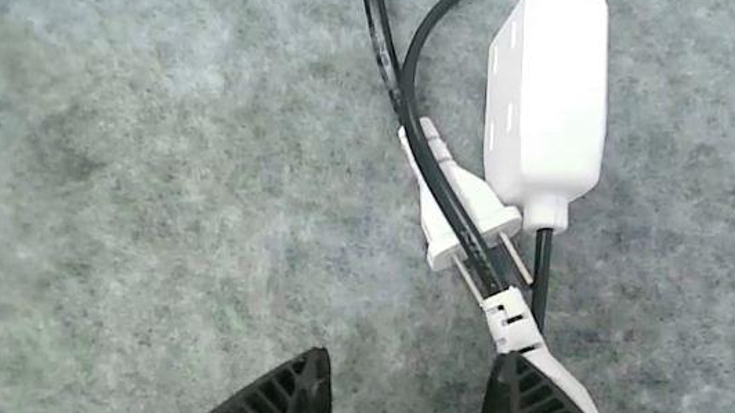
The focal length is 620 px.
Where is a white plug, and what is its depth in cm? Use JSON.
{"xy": [549, 51], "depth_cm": 13.5}
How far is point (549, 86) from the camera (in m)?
0.134
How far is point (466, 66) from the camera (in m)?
0.166
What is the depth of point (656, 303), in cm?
15.4
